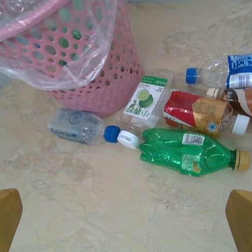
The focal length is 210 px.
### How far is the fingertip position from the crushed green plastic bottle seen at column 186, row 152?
I estimate 9.7 inches.

